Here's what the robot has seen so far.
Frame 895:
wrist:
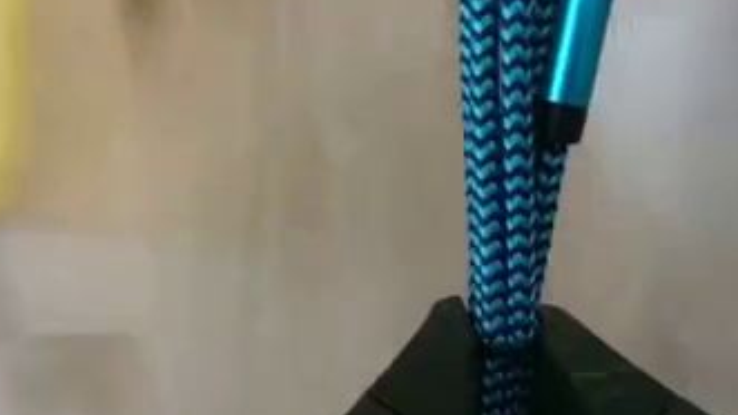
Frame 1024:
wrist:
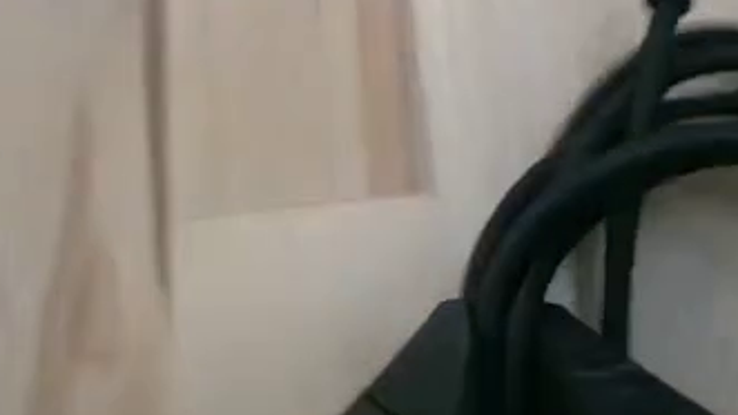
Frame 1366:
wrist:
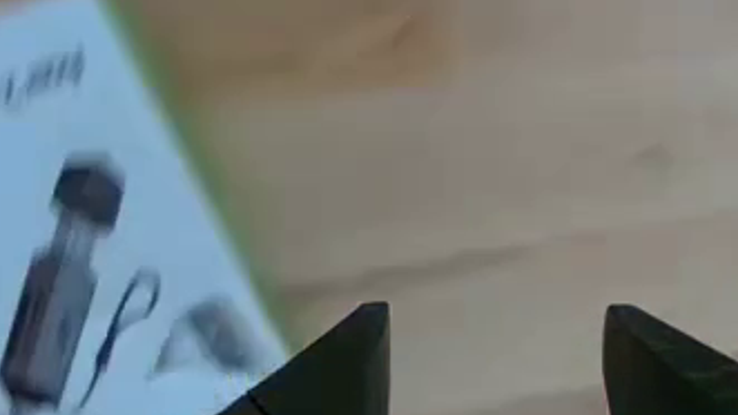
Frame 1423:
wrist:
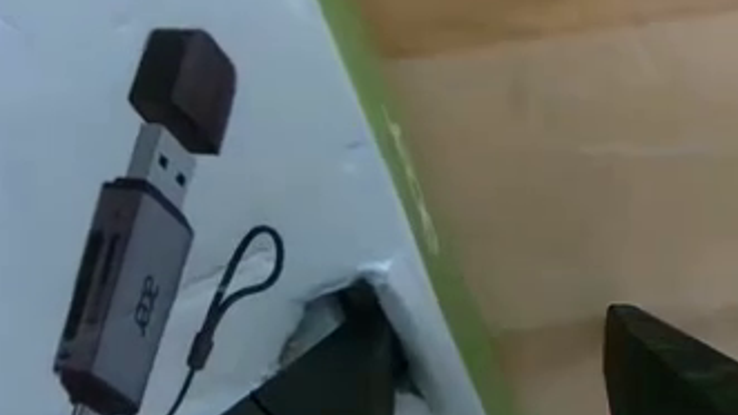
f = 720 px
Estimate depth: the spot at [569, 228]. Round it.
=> Approximately 9 cm.
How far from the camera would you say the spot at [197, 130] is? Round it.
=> It's about 9 cm away.
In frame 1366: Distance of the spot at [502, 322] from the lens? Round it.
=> Looks like 18 cm.
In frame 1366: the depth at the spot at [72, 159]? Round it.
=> Estimated at 15 cm.
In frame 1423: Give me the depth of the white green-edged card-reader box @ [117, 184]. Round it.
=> About 9 cm from the camera.
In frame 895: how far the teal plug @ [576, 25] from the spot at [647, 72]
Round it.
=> Looks like 5 cm.
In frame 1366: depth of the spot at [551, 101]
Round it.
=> Looks like 16 cm.
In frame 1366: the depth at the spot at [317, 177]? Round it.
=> 16 cm or so.
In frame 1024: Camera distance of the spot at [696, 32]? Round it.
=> Approximately 11 cm.
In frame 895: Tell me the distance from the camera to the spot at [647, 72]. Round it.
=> Around 12 cm.
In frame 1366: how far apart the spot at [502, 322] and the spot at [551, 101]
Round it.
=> Straight line: 6 cm.
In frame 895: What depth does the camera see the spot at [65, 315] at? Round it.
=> Its depth is about 15 cm.
